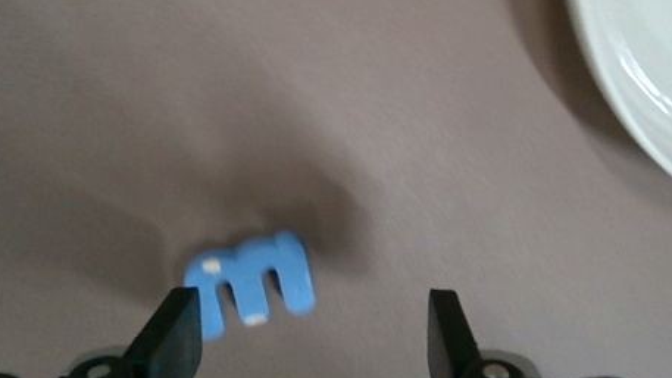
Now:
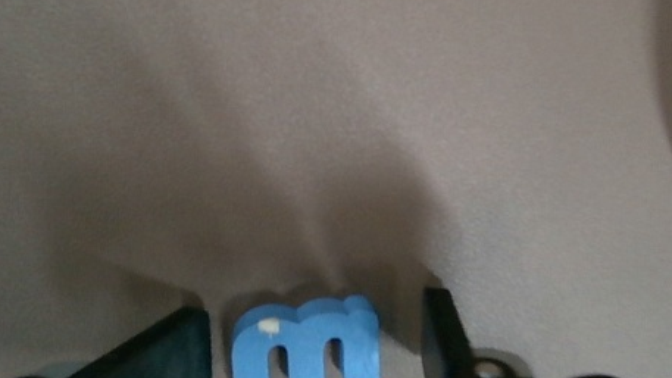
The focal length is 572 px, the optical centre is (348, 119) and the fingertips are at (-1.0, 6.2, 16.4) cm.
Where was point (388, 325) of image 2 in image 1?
[317, 253]
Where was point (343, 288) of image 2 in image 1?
[268, 224]
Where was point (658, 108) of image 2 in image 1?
[518, 36]
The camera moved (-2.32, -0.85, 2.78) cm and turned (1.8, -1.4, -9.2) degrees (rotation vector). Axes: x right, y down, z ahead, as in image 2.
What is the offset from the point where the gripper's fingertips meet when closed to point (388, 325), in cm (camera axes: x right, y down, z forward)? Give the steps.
Match in image 1: (317, 253)
Lens distortion: small
Without the rotation = (317, 253) rotated by (-1.8, 1.4, 9.2) degrees = (308, 266)
Shift in x = 308 - 388 = -80 px
Pixels from centre = 308 - 348 = -40 px
Depth = (focal length * move right - pixels from centre * move ahead) / shift = (572 * (-2.32) - (-40) * 2.78) / (-80) = (-1327.04 - (-111.2)) / (-80) = -1215.84 / (-80) = 15.2 cm
Right of the camera = (x - centre x) * depth / focal length = (388 - 348) * 15.2 / 572 = 1.1 cm
Down from the camera = (y - centre y) * depth / focal length = (325 - 119) * 15.2 / 572 = 5.5 cm
Offset = (right, down, depth) - fingertips = (1.1, 5.5, 15.2) - (-1.0, 6.2, 16.4) = (2.1, -0.7, -1.2) cm
Between the fingers? maybe
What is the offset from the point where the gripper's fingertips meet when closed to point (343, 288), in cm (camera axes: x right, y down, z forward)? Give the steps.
Match in image 1: (268, 224)
Lens distortion: small
Without the rotation = (268, 224) rotated by (-1.8, 1.4, 9.2) degrees = (265, 229)
Shift in x = 265 - 343 = -78 px
Pixels from centre = 265 - 348 = -83 px
Depth = (focal length * move right - pixels from centre * move ahead) / shift = (572 * (-2.32) - (-83) * 2.78) / (-78) = (-1327.04 - (-230.74)) / (-78) = -1096.3 / (-78) = 14.1 cm
Right of the camera = (x - centre x) * depth / focal length = (343 - 348) * 14.1 / 572 = -0.1 cm
Down from the camera = (y - centre y) * depth / focal length = (288 - 119) * 14.1 / 572 = 4.2 cm
Offset = (right, down, depth) - fingertips = (-0.1, 4.2, 14.1) - (-1.0, 6.2, 16.4) = (0.9, -2.0, -2.3) cm
Between the fingers? no
